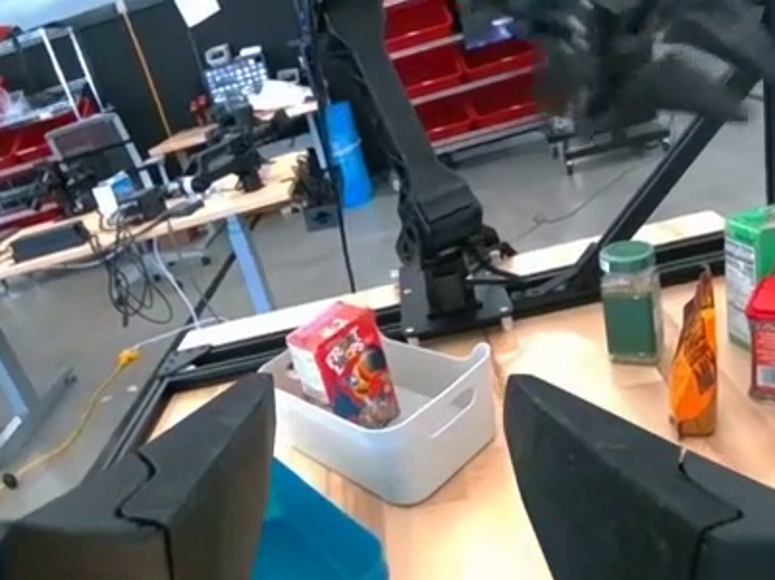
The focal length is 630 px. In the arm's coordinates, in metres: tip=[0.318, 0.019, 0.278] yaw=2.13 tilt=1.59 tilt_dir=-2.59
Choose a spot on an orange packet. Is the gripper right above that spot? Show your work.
Orange packet: at (693, 367)
Going straight down, the gripper lands: below the picture
Gap right in the picture ≈ 0.201 m
Gap up in the picture ≈ 0.310 m
Picture right, in the arm's axes = (cos(yaw), sin(yaw)) = (cos(2.13), sin(2.13)) = (-0.531, 0.848)
Picture up, in the arm's axes = (-sin(yaw), cos(yaw)) = (-0.848, -0.531)
Move = gap right × picture right + gap up × picture up = 0.201 × (-0.531, 0.848) + 0.310 × (-0.848, -0.531) = (-0.370, 0.006) m
Target = tip + move = (0.318, 0.019) + (-0.370, 0.006) = (-0.052, 0.025) m
Length of the move = √((-0.370)² + 0.006²) = 0.370 m
Lined up (within 0.02 m)? 0.370 ≥ 0.02, so no
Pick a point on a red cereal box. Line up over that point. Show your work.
Red cereal box: at (338, 342)
Going straight down, the gripper lands: below the picture
Gap right in the picture ≈ -0.050 m
Gap up in the picture ≈ 0.396 m
Picture right, in the arm's axes = (cos(yaw), sin(yaw)) = (cos(2.13), sin(2.13)) = (-0.531, 0.848)
Picture up, in the arm's axes = (-sin(yaw), cos(yaw)) = (-0.848, -0.531)
Move = gap right × picture right + gap up × picture up = -0.050 × (-0.531, 0.848) + 0.396 × (-0.848, -0.531) = (-0.309, -0.253) m
Target = tip + move = (0.318, 0.019) + (-0.309, -0.253) = (0.009, -0.234) m
Length of the move = √((-0.309)² + (-0.253)²) = 0.399 m
Already lined up (within 0.02 m)? 0.399 ≥ 0.02, so no
